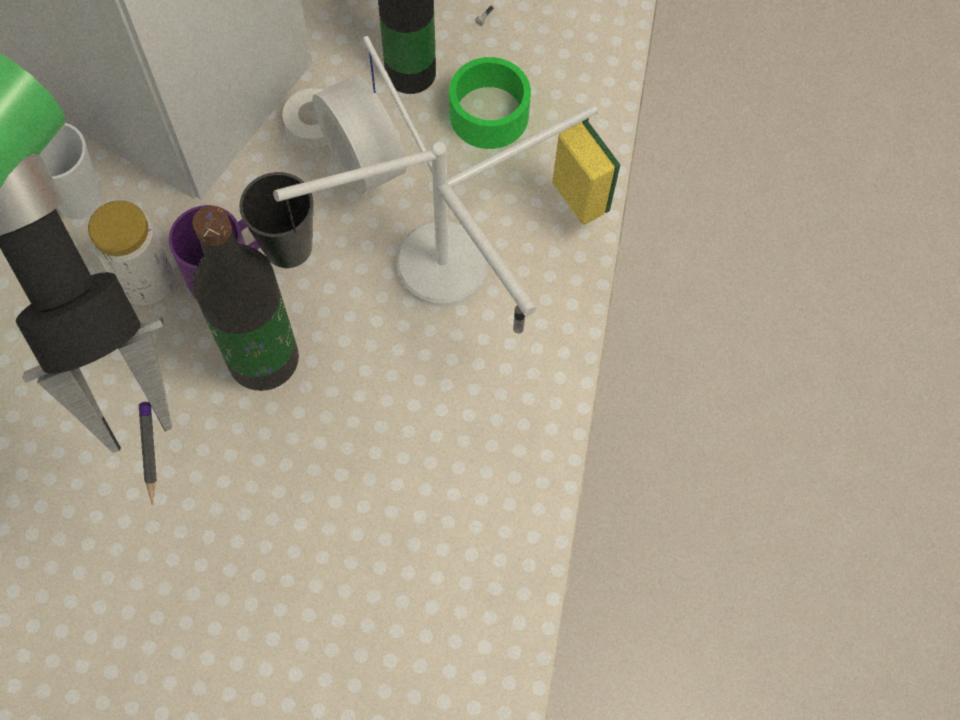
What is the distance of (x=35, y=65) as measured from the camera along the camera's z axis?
134.5cm

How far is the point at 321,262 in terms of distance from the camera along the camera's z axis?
138.8 centimetres

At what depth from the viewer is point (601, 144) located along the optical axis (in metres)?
1.270

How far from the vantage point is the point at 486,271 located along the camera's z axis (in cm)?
137.3

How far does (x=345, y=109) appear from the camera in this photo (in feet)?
4.184

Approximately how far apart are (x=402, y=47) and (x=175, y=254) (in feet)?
1.119

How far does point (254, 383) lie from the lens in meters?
1.311

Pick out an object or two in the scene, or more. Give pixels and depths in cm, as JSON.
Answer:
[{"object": "cup", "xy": [76, 180], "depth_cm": 132.7}]

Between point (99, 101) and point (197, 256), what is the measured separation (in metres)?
0.190

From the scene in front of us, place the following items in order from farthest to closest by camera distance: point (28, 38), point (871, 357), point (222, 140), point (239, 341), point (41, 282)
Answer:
point (871, 357)
point (222, 140)
point (28, 38)
point (239, 341)
point (41, 282)

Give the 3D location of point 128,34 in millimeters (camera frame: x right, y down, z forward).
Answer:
(-316, -293, 1141)

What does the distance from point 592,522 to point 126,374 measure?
991 millimetres

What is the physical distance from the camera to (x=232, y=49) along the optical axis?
1305mm

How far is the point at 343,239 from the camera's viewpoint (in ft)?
4.591

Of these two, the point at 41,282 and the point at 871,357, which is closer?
the point at 41,282

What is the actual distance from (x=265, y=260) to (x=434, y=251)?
0.844 feet

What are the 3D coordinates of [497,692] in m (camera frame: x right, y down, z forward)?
(0.017, 0.319, 1.216)

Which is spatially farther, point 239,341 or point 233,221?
point 233,221
